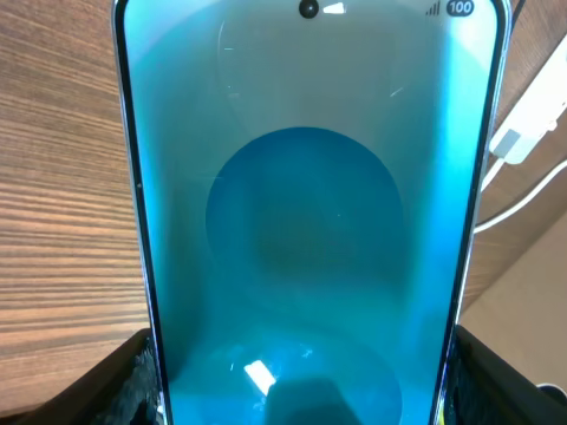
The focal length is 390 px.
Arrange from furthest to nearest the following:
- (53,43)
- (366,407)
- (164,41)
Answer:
(53,43)
(366,407)
(164,41)

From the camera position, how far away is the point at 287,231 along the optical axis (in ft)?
0.256

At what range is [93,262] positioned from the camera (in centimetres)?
24.9

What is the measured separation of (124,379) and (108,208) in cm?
17.4

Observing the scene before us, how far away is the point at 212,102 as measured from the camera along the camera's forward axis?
2.75 inches

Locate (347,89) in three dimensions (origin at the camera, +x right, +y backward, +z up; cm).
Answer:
(1.2, -7.0, 2.3)

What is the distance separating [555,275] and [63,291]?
0.818 m

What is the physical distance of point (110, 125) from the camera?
19.7 centimetres

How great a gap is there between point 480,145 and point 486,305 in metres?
0.870

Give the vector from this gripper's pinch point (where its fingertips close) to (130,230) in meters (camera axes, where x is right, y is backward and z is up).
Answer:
(-0.100, -0.151, 0.022)

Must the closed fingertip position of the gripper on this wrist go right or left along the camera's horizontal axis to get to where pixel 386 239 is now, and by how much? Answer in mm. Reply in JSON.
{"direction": "right", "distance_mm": 18}

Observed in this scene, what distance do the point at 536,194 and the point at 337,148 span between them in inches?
24.32

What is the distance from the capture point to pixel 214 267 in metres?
0.080

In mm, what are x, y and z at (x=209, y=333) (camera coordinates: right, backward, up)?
(-16, -85, -27)

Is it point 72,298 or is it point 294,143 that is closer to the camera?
point 294,143

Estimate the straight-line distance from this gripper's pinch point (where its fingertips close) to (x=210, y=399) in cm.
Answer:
2.3

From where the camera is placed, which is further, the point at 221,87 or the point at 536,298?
the point at 536,298

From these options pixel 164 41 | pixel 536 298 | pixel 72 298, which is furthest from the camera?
pixel 536 298

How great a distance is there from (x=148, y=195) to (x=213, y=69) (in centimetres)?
2.7

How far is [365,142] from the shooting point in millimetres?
72

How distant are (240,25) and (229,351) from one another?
67mm

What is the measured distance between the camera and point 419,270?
0.079m

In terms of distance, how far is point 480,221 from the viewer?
521mm

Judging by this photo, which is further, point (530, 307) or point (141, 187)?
point (530, 307)

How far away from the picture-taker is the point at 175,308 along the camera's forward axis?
0.084m

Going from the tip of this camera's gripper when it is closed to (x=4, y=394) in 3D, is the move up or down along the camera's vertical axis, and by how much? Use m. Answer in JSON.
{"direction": "down", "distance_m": 0.101}

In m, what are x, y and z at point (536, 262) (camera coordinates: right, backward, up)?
(0.510, -0.743, -0.101)
